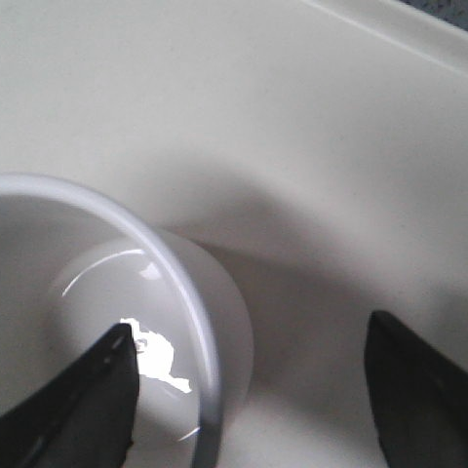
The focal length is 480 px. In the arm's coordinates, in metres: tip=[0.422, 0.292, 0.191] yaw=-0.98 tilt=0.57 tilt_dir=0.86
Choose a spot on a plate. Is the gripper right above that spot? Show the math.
Plate: at (328, 118)
Spot straight below the gripper: (286, 340)
Error right in the picture ≈ 0.019 m
Error up in the picture ≈ 0.082 m
Picture right, in the arm's axes = (cos(yaw), sin(yaw)) = (cos(-0.98), sin(-0.98)) = (0.557, -0.830)
Picture up, in the arm's axes = (-sin(yaw), cos(yaw)) = (0.830, 0.557)
Move = error right * picture right + error up * picture up = 0.019 * (0.557, -0.830) + 0.082 * (0.830, 0.557) = (0.079, 0.030) m
Goal = tip + move = (0.422, 0.292) + (0.079, 0.030) = (0.501, 0.322) m
Length of the move = sqrt(0.079^2 + 0.030^2) = 0.085 m
Lined up (within 0.02 m)? 0.085 >= 0.02, so no
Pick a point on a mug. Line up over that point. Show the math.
Mug: at (173, 263)
Spot straight below the gripper: (286, 340)
Error right in the picture ≈ -0.014 m
Error up in the picture ≈ 0.020 m
Picture right, in the arm's axes = (cos(yaw), sin(yaw)) = (cos(-0.98), sin(-0.98)) = (0.557, -0.830)
Picture up, in the arm's axes = (-sin(yaw), cos(yaw)) = (0.830, 0.557)
Move = error right * picture right + error up * picture up = -0.014 * (0.557, -0.830) + 0.020 * (0.830, 0.557) = (0.009, 0.023) m
Goal = tip + move = (0.422, 0.292) + (0.009, 0.023) = (0.431, 0.315) m
Length of the move = sqrt(0.009^2 + 0.023^2) = 0.025 m
Lined up to begin with (within 0.02 m)? 0.025 >= 0.02, so no
